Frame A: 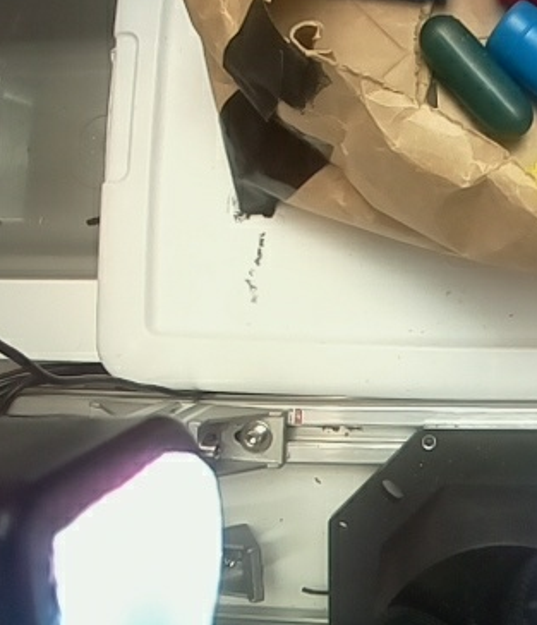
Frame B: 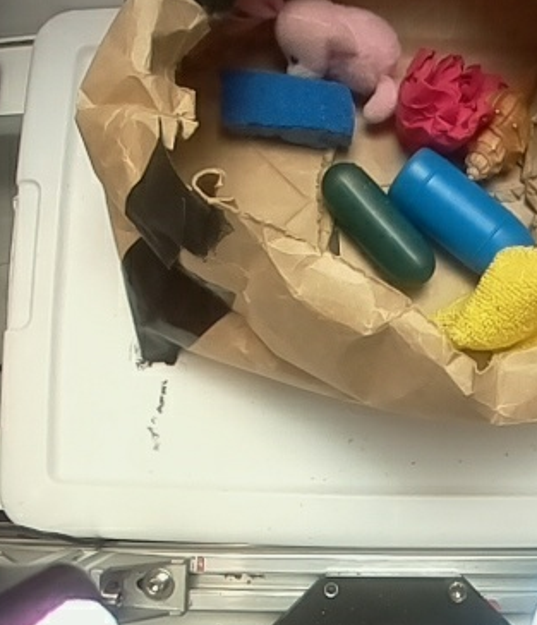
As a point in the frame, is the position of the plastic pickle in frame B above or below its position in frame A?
below
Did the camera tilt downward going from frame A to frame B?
no
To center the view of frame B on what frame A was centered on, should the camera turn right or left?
left
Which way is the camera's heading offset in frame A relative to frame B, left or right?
left
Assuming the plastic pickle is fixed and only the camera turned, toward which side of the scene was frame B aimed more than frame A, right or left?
right
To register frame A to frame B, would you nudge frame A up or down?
down
